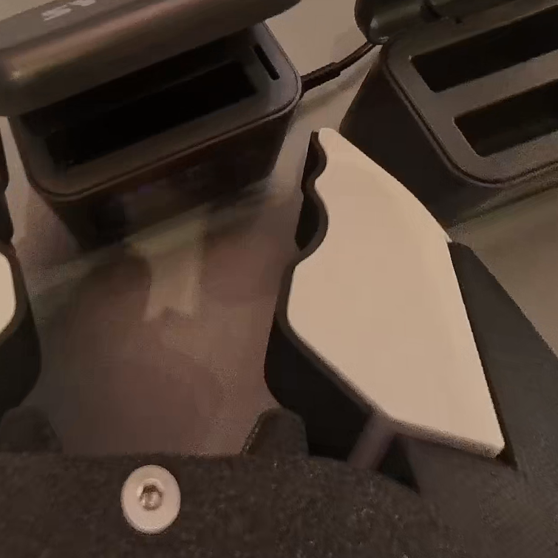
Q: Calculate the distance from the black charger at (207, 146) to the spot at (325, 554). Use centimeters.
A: approx. 8.6 centimeters
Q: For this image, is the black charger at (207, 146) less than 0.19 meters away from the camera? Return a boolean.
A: true
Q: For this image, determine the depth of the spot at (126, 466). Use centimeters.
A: approx. 5.5 centimeters
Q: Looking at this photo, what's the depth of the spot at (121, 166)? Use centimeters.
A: approx. 11.0 centimeters
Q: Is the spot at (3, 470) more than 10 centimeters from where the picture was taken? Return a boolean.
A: false
